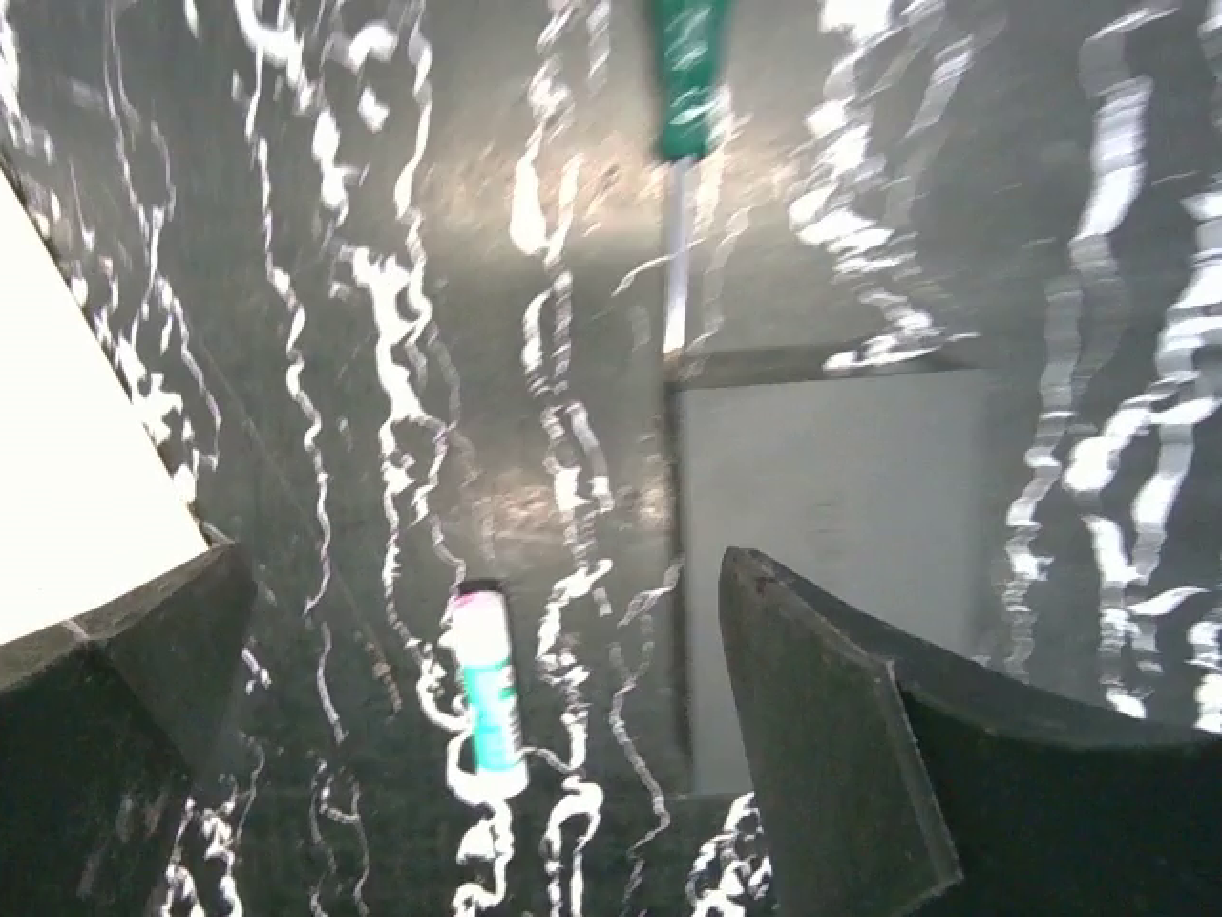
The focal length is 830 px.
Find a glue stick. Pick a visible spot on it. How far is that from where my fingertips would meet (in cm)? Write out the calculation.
Where the fingertips would meet: at (482, 565), depth ≈ 14.9 cm
Glue stick: at (482, 650), depth ≈ 31.8 cm
Forward = object depth - fingertip depth = 31.8 - 14.9 = 16.9 cm
Right of the fingertips ≈ -0.9 cm
Down from the fingertips ≈ 5.3 cm
Straight-line distance = sqrt(forward^2 + right^2 + down^2) = sqrt(16.9^2 + (-0.9)^2 + 5.3^2) = 17.7 cm
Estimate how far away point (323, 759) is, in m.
0.353
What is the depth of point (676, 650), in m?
0.330
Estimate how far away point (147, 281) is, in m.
0.304
